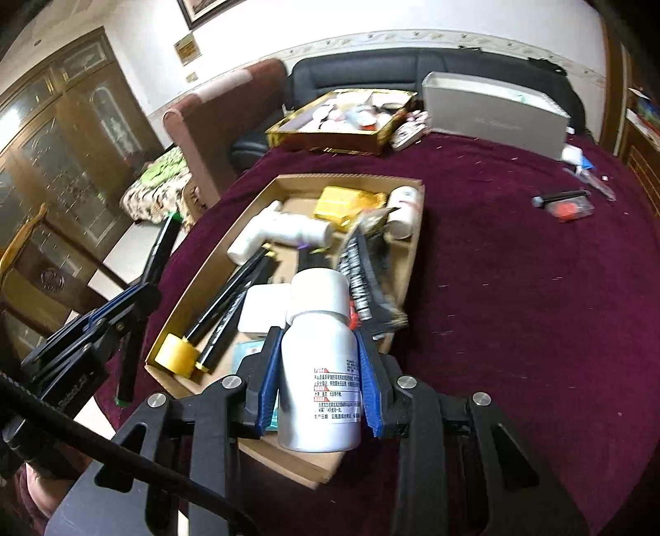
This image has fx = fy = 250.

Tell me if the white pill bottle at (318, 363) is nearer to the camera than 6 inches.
Yes.
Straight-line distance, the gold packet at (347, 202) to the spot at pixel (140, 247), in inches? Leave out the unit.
91.7
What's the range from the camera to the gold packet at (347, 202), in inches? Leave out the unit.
11.0
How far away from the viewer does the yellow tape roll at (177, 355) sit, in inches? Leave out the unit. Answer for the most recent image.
8.1
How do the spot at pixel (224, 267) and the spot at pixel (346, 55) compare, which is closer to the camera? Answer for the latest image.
spot at pixel (224, 267)
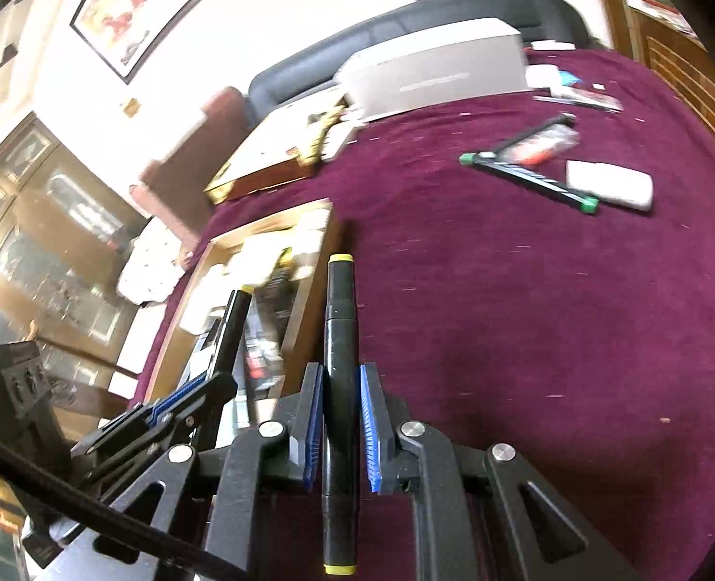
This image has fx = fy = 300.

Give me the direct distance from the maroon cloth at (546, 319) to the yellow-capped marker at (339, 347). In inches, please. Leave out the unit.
6.0
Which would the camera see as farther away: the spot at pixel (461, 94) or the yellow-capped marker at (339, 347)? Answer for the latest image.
spot at pixel (461, 94)
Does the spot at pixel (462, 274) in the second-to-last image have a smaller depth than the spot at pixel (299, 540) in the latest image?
No.
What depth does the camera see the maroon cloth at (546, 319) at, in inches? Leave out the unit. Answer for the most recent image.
7.0
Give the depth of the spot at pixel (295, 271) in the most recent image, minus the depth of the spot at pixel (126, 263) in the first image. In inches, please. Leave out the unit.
-62.7
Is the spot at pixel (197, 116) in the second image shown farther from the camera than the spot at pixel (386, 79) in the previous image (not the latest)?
Yes.
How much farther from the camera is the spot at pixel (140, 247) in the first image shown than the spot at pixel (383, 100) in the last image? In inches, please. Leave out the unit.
59.5
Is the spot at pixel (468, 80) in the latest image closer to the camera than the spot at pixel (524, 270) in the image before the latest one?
No.
